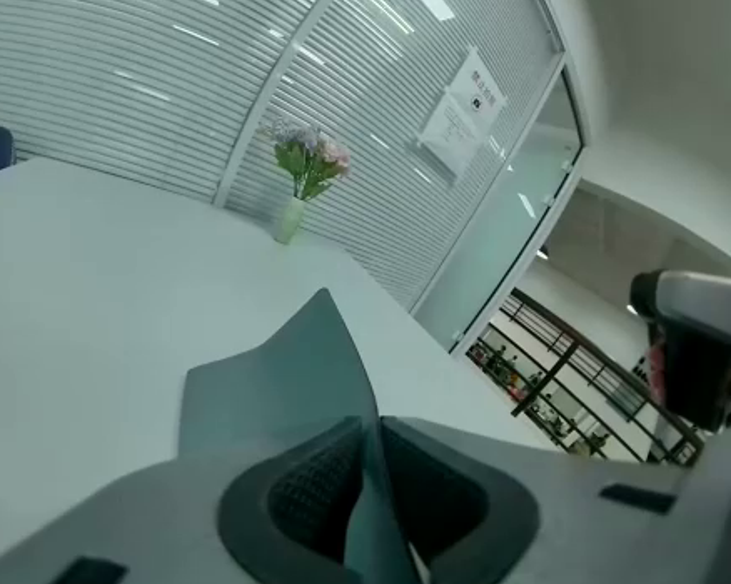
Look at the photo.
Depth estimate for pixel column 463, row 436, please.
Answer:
82 millimetres
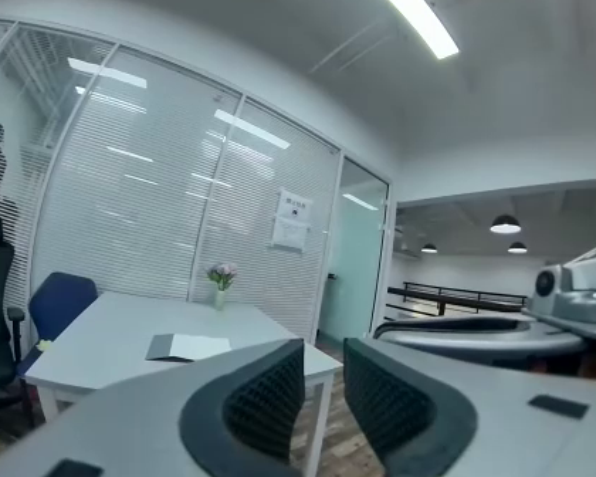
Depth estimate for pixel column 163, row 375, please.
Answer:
66 millimetres
